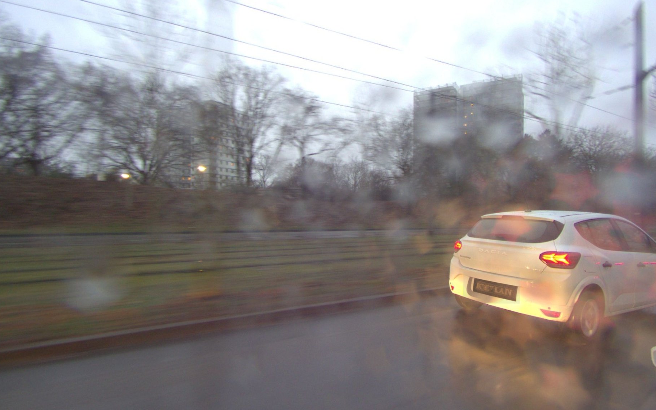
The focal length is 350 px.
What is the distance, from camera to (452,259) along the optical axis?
4.32 metres

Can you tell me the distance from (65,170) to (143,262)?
2317 centimetres

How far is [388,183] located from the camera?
153ft

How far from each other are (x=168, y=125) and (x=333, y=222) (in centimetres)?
1709

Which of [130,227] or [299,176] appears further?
[299,176]

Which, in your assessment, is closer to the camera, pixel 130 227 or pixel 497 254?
pixel 497 254

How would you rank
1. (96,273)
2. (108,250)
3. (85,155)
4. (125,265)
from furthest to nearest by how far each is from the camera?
(85,155), (108,250), (125,265), (96,273)

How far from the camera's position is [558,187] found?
10386 millimetres

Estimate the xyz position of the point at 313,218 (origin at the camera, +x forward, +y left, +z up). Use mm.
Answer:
(28483, 1133, -1036)

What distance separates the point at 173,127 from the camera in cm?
3221

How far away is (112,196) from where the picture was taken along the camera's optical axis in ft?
76.2

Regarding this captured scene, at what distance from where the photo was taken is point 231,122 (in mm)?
5293

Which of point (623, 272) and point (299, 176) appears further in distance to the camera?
point (299, 176)

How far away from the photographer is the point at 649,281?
16.1ft

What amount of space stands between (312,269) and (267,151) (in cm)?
2781

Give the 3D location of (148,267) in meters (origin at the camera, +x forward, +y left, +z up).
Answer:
(7.53, 3.84, -1.28)

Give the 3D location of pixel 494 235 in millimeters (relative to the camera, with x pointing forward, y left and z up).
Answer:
(4007, -1887, -334)

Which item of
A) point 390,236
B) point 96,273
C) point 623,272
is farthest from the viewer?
point 390,236

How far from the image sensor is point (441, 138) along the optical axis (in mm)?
32878

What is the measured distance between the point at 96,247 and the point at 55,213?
40.8 ft

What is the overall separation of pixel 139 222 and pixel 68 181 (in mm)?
6388

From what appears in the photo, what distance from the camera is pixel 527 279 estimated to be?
3700mm

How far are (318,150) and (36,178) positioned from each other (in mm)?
19424
